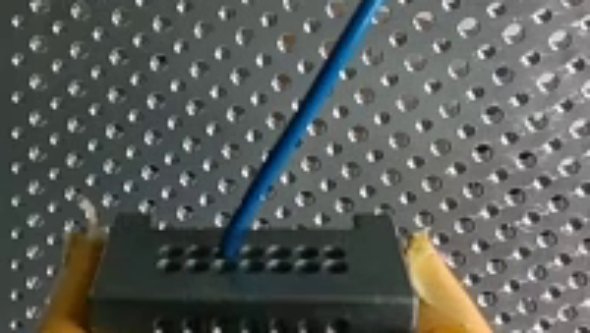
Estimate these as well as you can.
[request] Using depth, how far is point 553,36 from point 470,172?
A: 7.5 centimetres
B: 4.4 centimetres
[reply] A
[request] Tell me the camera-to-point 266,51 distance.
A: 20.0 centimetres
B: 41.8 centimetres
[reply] B
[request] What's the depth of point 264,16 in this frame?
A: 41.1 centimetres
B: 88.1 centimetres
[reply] A
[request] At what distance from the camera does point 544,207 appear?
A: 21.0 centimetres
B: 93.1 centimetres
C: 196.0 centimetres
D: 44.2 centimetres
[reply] D
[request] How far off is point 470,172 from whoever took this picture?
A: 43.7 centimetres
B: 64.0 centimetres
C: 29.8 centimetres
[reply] A
